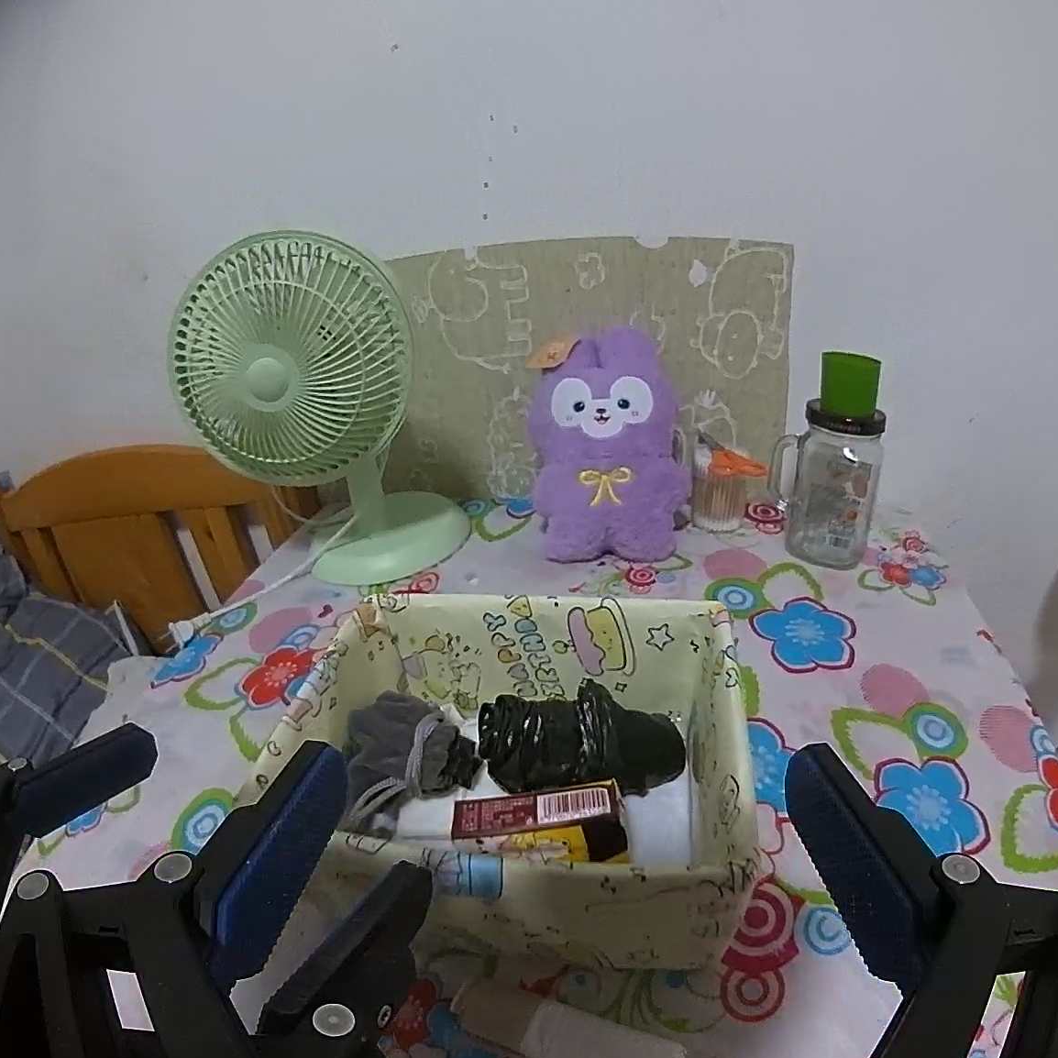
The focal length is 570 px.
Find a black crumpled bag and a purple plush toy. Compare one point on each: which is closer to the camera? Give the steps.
Black crumpled bag: at (579, 743), depth: about 26.1 cm
Purple plush toy: at (607, 450), depth: about 47.5 cm
Compare the depths: 26.1 < 47.5
Closer to the camera: black crumpled bag
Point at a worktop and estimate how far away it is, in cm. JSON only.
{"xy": [891, 698], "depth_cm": 33.7}
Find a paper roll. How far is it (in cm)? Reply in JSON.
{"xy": [570, 1037], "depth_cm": 17.5}
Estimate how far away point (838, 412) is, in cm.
41.2
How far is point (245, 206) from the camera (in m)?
0.470
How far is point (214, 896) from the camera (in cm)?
6.2
